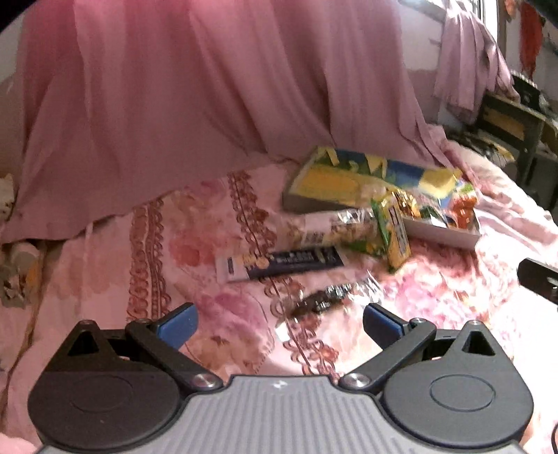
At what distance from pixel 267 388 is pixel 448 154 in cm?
80.4

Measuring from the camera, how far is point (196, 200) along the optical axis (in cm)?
44.3

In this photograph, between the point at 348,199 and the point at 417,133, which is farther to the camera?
the point at 417,133

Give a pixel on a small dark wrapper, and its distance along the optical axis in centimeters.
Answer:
[321, 302], 30.2 centimeters

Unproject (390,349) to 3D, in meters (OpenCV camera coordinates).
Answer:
(0.036, 0.034, 0.074)

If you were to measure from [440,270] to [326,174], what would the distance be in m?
0.317

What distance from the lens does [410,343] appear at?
0.076 metres

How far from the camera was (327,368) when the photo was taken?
227mm

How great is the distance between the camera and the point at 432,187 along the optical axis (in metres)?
0.521

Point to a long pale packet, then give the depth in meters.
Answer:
(331, 227), 0.337 meters

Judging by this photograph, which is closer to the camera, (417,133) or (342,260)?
(342,260)

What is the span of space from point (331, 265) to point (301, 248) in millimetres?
47

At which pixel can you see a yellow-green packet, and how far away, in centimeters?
[394,231], 34.6 centimeters

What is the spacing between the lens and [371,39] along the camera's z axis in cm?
51.8

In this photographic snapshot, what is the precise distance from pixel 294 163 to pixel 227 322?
1.460 ft

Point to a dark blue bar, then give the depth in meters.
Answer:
(283, 264), 0.340 meters

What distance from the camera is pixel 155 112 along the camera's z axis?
19.08 inches

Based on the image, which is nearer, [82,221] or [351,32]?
[82,221]

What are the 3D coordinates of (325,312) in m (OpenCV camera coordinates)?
(0.052, 0.081, 0.293)

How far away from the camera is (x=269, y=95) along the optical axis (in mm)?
545

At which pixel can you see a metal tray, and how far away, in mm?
(443, 235), 364 mm

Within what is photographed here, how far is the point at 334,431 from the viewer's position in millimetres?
43
